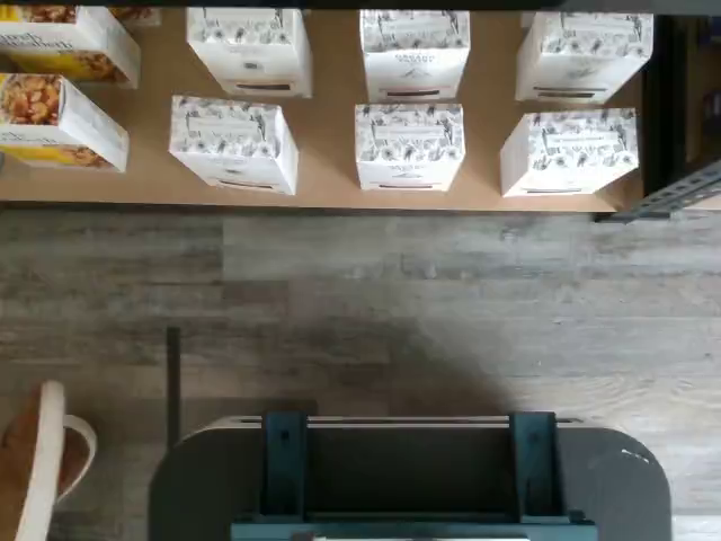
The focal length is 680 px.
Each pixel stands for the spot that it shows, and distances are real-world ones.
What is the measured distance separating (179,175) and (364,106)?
31.8cm

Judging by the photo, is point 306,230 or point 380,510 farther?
point 306,230

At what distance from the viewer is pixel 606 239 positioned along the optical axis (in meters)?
0.994

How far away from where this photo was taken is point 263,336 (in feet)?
3.296

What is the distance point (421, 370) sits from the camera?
3.257 feet

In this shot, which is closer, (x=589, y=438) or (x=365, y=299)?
(x=589, y=438)

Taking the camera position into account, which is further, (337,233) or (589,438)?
(337,233)

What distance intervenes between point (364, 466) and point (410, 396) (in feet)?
1.104

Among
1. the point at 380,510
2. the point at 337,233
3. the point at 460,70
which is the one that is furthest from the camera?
the point at 337,233

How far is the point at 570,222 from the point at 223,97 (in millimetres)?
528

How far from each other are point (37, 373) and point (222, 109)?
526 mm

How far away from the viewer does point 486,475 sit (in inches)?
25.85

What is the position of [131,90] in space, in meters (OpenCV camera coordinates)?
(-0.333, -0.267, 0.954)

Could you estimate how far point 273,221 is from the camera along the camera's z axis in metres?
1.017

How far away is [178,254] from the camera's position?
1018 millimetres

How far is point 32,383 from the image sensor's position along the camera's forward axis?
3.325 ft

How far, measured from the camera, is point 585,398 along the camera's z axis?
98.2 centimetres

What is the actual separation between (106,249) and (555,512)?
2.420 ft

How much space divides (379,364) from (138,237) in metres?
0.408

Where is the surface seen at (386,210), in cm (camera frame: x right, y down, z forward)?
(2.5, -10.8, 100.9)

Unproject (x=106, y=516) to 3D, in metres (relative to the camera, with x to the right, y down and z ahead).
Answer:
(-0.385, 0.341, 0.999)

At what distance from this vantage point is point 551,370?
98.6cm

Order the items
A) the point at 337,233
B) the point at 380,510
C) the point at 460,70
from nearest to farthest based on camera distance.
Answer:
the point at 380,510, the point at 460,70, the point at 337,233
